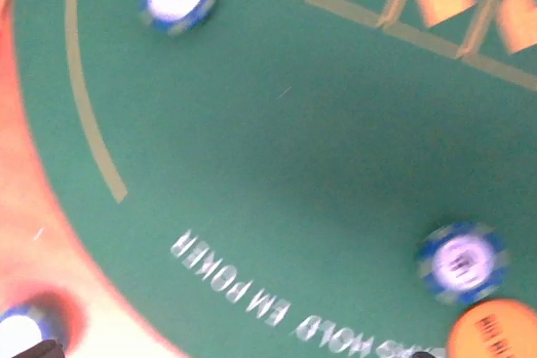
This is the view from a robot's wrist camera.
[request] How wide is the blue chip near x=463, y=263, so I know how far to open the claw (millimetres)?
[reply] In reality, the blue chip near x=463, y=263 is 43 millimetres wide.
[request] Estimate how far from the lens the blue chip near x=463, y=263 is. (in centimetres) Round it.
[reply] From the lens, the blue chip near x=463, y=263 is about 20 centimetres away.
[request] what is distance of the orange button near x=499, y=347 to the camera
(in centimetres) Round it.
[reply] Measured from the camera, the orange button near x=499, y=347 is 21 centimetres away.
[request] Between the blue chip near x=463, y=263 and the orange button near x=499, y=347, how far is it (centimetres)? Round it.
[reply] The direct distance between the orange button near x=499, y=347 and the blue chip near x=463, y=263 works out to 5 centimetres.
